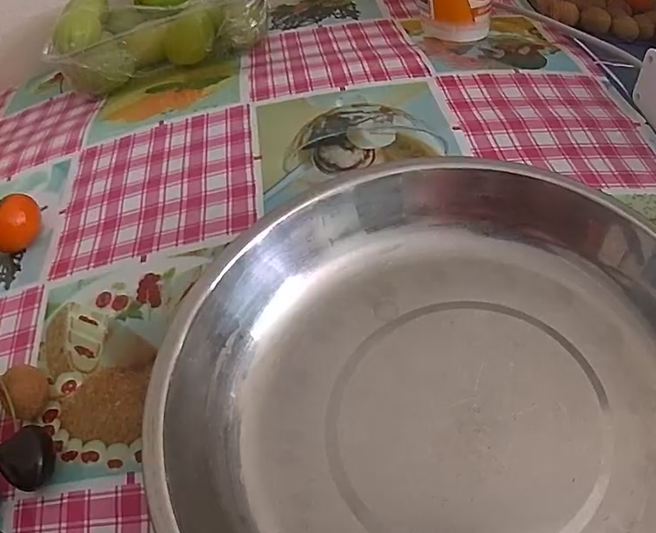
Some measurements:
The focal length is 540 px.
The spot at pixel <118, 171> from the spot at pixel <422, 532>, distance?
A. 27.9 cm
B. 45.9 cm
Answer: A
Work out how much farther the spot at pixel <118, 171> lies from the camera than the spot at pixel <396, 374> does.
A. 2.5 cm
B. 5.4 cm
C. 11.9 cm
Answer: C
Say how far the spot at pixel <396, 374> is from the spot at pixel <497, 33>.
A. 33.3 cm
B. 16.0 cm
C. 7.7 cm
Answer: A
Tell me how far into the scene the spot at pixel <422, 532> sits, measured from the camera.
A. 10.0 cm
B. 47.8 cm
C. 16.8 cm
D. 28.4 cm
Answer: C
